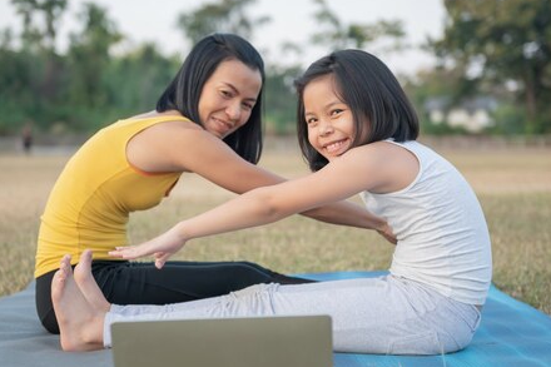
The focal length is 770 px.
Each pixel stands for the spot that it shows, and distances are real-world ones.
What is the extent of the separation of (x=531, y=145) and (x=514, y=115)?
20.8 metres

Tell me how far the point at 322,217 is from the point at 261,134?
18.5 inches

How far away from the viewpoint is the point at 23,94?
163 feet

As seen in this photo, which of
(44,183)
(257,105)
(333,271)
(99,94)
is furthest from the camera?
(99,94)

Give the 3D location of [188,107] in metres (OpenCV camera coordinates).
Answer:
(-0.36, -0.32, 3.16)

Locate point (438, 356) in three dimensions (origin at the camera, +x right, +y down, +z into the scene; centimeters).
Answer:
(63, 67, 298)

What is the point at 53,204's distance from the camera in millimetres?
3208

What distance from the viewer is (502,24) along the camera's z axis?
43.0 m

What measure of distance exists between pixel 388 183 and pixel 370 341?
0.61m

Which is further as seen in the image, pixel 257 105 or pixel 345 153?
pixel 257 105

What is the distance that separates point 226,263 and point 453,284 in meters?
0.99

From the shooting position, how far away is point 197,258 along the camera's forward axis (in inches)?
240

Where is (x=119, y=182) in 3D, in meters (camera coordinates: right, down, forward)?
(-0.63, -0.01, 3.09)

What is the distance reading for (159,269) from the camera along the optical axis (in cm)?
324

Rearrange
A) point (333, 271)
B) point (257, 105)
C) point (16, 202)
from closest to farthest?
point (257, 105) < point (333, 271) < point (16, 202)

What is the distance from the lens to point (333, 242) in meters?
6.91

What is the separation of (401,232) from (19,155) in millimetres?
34699

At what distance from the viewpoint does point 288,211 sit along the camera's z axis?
272cm

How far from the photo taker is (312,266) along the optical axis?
18.4 feet

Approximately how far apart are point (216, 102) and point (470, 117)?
262ft

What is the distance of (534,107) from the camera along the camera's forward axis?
45.2m

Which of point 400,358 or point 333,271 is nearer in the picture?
point 400,358

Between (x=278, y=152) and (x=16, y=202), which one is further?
(x=278, y=152)
